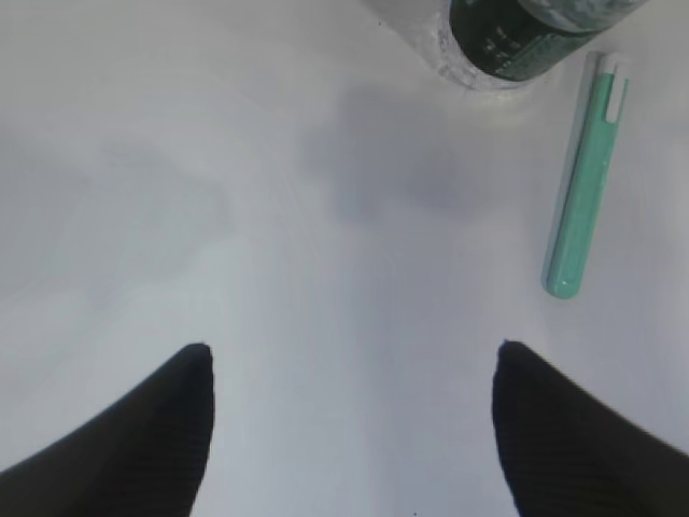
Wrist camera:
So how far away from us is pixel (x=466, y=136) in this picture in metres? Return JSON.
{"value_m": 0.272}
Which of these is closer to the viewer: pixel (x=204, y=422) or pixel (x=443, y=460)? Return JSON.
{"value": "pixel (x=204, y=422)"}
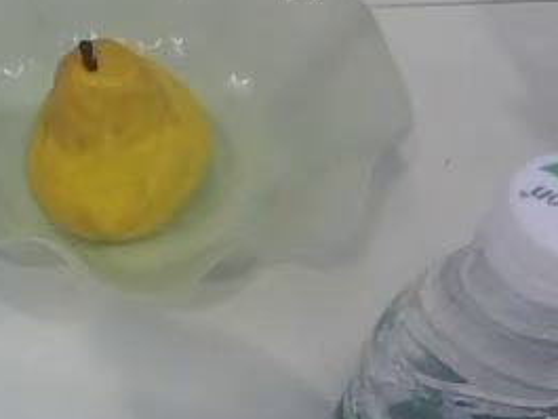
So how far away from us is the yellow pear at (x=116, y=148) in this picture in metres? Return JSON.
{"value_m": 0.374}
